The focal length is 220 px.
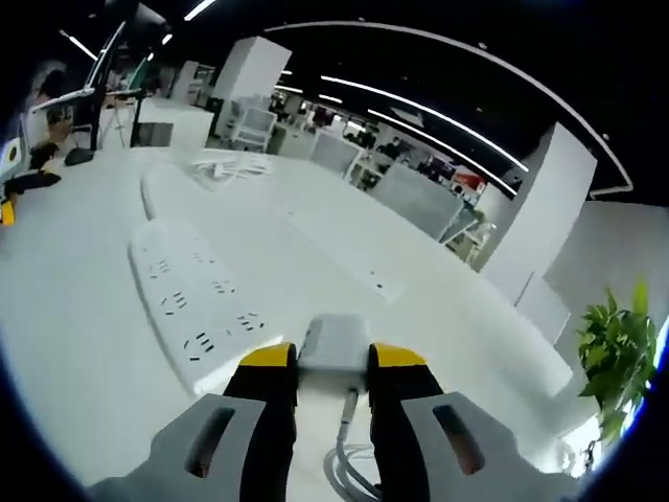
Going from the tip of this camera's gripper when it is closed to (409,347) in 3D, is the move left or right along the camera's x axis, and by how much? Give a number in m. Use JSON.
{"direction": "right", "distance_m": 0.087}

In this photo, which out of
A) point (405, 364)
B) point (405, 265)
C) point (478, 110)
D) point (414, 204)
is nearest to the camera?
point (405, 364)

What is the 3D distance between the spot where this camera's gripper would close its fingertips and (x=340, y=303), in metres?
0.148

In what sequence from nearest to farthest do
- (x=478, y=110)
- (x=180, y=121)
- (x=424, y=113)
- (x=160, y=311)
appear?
(x=160, y=311) < (x=180, y=121) < (x=478, y=110) < (x=424, y=113)

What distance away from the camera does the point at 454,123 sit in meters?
3.012

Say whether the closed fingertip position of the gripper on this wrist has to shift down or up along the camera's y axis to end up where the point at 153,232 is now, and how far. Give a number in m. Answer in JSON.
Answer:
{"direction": "up", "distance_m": 0.075}

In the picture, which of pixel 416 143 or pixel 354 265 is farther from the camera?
pixel 416 143

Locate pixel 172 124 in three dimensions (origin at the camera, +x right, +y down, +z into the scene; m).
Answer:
(-1.417, -1.109, 1.326)

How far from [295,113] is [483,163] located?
3.871 m

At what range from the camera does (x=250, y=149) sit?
8.848ft

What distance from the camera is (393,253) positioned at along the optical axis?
0.492 meters

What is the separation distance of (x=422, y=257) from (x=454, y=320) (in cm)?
23.4

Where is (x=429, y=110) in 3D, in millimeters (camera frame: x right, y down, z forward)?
(1702, -2506, 3102)

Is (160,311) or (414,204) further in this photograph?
(414,204)

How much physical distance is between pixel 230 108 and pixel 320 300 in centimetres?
434.1

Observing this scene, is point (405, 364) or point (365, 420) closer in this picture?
point (405, 364)

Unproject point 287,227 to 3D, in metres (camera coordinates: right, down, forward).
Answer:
(-0.080, -0.041, 0.381)

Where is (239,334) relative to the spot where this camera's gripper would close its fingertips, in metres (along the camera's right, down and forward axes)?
(-0.081, 0.007, 0.019)

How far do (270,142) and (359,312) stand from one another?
3.328 m

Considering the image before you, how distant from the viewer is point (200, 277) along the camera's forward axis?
0.557 feet

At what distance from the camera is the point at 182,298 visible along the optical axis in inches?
5.69

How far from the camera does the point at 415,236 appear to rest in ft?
2.334

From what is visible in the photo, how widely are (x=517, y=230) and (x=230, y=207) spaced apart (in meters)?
2.613

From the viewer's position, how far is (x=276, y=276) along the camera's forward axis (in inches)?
10.40

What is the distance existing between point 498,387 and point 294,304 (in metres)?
0.365

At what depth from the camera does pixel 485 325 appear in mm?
403

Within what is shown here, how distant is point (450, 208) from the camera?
0.920 m
